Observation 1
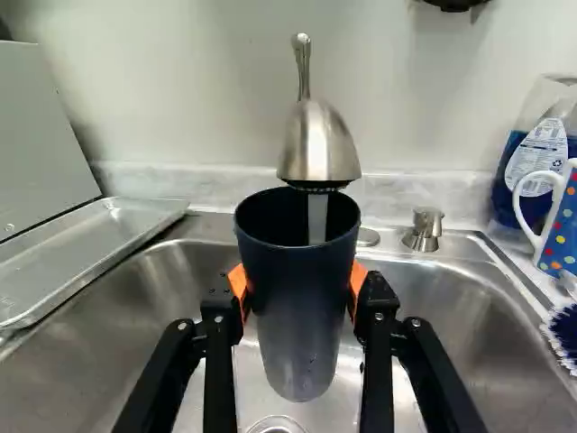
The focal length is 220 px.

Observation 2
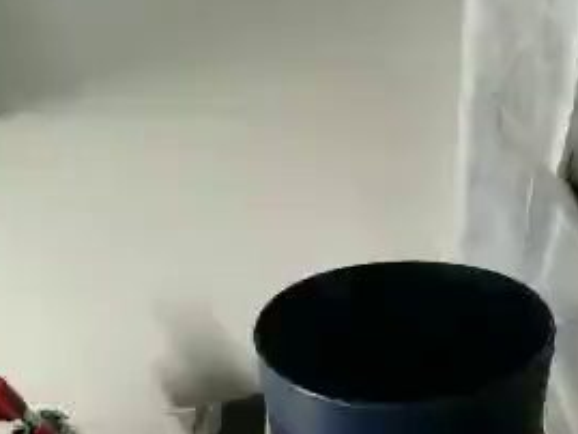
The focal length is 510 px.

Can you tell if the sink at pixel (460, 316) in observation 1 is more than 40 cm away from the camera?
no
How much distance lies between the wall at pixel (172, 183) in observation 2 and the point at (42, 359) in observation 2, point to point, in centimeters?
34.9
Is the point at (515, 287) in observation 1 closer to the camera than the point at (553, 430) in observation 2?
yes
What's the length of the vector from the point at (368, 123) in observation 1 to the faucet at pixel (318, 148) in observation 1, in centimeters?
31.8
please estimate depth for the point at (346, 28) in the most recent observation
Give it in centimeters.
47.8
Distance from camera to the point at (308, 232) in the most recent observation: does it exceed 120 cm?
no
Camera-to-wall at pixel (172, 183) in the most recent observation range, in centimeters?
57.2
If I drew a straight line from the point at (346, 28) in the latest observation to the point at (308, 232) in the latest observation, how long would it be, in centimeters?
20.7
